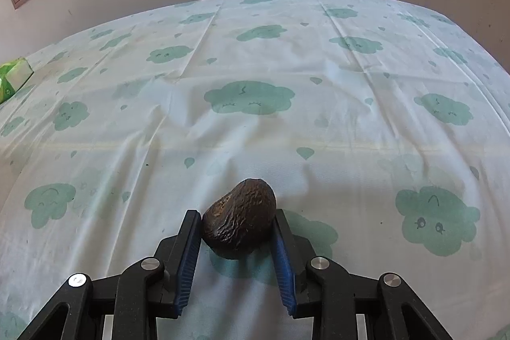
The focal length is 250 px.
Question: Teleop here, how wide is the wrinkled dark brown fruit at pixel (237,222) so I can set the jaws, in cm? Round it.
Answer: 4

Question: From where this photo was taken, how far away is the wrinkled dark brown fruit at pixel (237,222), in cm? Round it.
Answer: 10

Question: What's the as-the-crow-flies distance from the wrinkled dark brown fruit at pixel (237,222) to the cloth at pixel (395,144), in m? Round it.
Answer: 0.13

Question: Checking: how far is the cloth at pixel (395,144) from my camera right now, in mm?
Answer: 147

